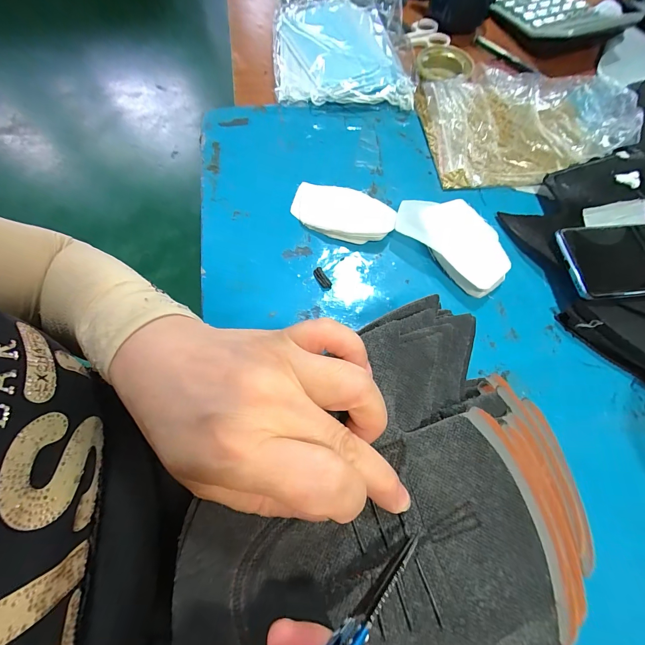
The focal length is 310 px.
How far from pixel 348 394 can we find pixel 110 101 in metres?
2.277

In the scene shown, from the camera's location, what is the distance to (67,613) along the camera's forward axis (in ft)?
0.482

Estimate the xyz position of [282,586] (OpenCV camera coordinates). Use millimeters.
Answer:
(-18, 118, 140)

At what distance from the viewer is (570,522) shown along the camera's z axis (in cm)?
16.5

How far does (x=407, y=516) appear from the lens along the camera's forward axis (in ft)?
0.489

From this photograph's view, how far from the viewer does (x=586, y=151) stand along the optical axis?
0.349 m

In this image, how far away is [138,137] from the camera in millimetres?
1570

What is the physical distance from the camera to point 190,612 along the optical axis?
5.63 inches

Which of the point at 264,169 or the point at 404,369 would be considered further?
the point at 264,169

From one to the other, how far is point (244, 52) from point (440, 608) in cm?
61.7

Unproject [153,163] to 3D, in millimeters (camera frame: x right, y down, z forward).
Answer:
(-836, -788, 1551)

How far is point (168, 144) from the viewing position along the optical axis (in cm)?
148.6

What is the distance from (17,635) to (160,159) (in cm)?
177.8

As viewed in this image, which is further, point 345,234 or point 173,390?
point 345,234

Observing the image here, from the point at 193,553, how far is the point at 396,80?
481mm

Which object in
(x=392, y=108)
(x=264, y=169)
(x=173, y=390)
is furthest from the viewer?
(x=392, y=108)

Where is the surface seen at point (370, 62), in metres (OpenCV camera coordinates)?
(0.059, -0.316, 0.381)

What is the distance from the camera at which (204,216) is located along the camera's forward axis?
314 mm

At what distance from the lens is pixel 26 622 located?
0.423 ft

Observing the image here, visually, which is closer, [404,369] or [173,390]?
[173,390]

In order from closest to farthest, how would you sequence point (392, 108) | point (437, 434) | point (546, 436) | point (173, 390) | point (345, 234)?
1. point (173, 390)
2. point (437, 434)
3. point (546, 436)
4. point (345, 234)
5. point (392, 108)

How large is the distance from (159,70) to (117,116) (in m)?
0.328

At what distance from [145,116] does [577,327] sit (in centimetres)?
193.2
